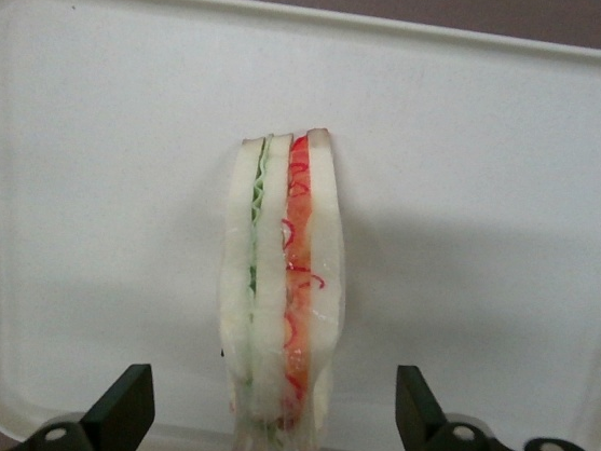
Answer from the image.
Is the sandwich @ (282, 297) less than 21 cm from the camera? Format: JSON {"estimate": true}
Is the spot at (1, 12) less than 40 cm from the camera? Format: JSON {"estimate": true}
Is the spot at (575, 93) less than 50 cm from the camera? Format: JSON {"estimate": true}
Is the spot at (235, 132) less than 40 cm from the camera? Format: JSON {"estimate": true}
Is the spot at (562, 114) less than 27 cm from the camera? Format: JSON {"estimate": true}
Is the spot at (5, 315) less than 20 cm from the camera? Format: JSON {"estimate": false}
